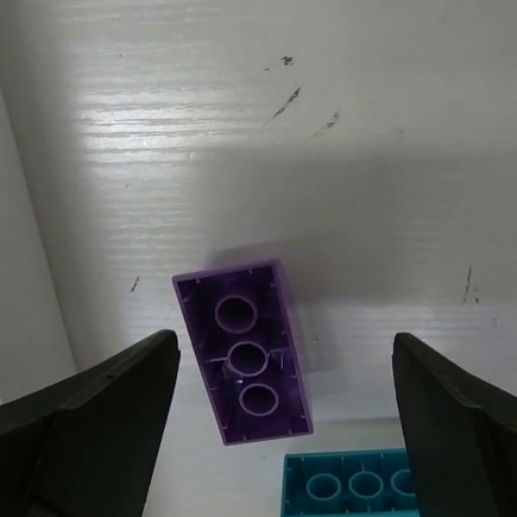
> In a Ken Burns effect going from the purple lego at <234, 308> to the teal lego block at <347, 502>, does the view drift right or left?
Right
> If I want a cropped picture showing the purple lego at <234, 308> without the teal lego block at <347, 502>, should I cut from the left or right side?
Right
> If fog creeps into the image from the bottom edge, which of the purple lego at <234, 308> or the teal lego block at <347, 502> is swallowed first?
The teal lego block
